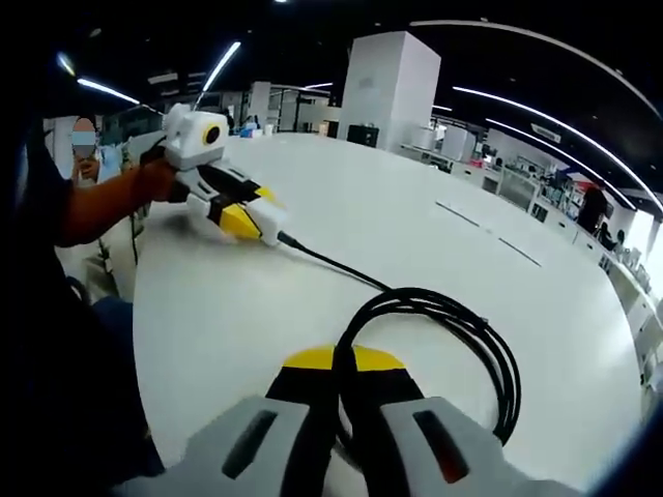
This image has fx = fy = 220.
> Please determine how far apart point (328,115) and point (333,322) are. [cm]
672.0 cm
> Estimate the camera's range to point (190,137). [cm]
17.6 cm
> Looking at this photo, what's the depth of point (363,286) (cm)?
21.5 cm
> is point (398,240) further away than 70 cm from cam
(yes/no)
no
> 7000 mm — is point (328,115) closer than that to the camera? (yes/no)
yes
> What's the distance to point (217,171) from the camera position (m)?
0.239 m
